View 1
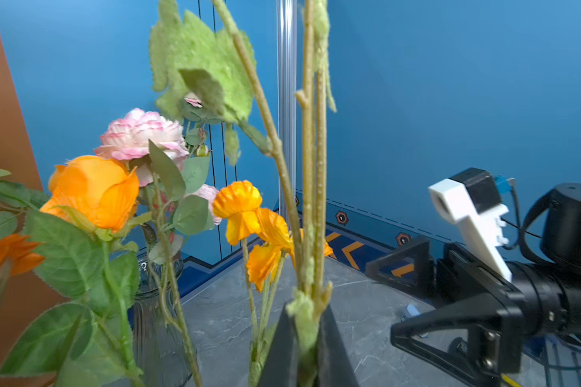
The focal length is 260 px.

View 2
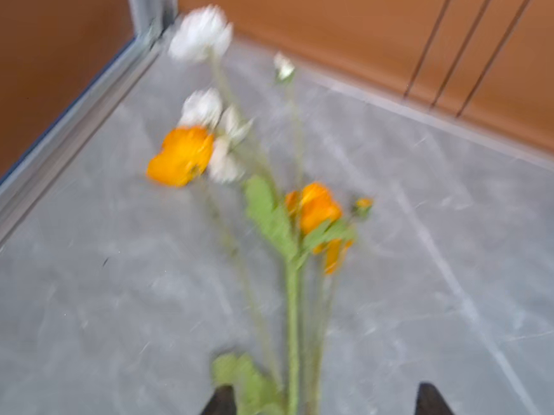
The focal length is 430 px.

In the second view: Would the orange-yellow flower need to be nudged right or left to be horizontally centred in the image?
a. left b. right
b
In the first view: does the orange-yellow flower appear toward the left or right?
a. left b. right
a
